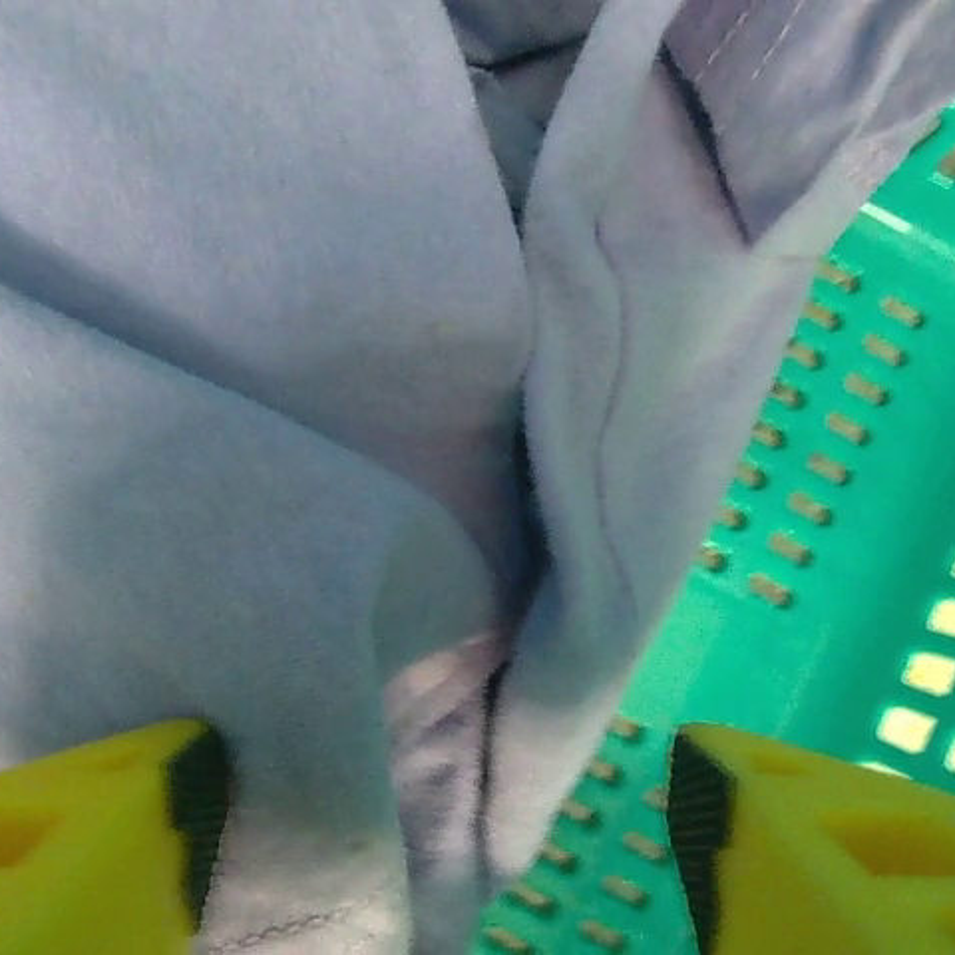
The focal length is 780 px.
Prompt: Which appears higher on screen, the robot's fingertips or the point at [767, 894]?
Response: The robot's fingertips

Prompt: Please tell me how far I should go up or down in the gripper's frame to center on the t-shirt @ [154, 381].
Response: Up 4.4 centimetres

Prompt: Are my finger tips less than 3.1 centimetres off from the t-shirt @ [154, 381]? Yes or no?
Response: No

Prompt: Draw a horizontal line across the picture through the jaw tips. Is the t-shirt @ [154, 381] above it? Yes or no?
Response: Yes

